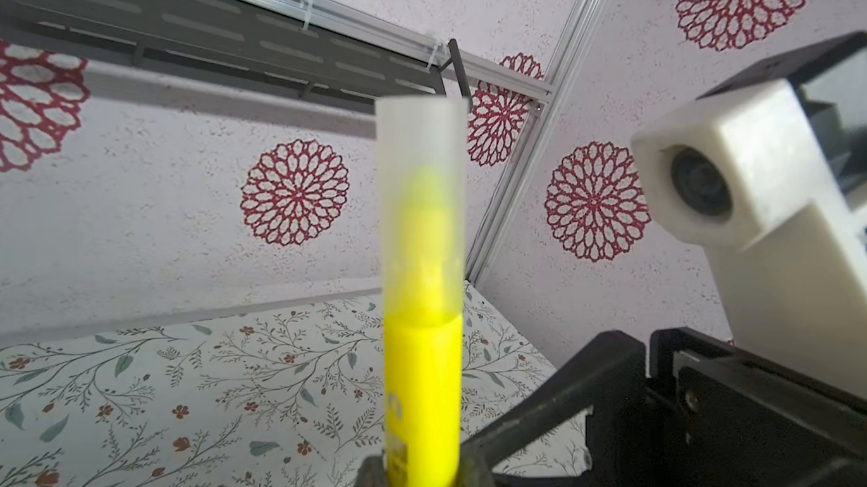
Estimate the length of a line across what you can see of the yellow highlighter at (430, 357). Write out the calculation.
Physical size: about 1.4 cm
Edge pixels: (386, 357), (461, 357)
Size in the image = 461 - 386 = 75 px
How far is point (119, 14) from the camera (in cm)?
36.6
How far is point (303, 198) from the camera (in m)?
0.661
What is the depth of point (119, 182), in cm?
49.9
